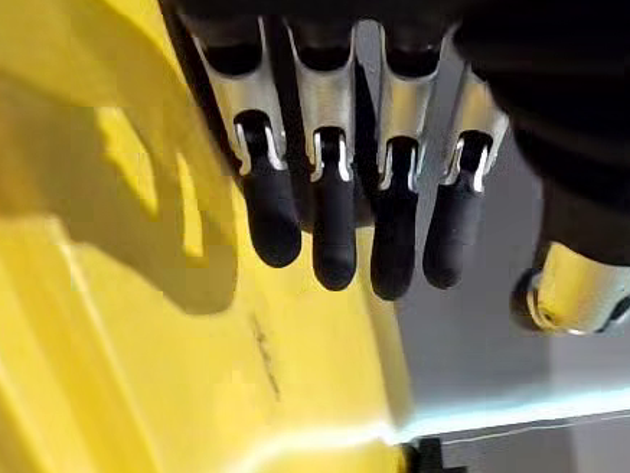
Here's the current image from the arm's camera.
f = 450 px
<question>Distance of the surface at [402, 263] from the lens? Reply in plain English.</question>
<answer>The surface at [402, 263] appears at a camera distance of 0.125 m.</answer>
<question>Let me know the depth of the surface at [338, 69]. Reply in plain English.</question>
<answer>The z-distance from the camera to the surface at [338, 69] is 0.105 m.</answer>
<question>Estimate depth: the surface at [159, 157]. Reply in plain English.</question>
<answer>The camera is separated from the surface at [159, 157] by 0.129 m.</answer>
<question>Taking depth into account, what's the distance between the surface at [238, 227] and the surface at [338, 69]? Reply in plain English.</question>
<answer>The direct distance between the surface at [238, 227] and the surface at [338, 69] works out to 0.078 m.</answer>
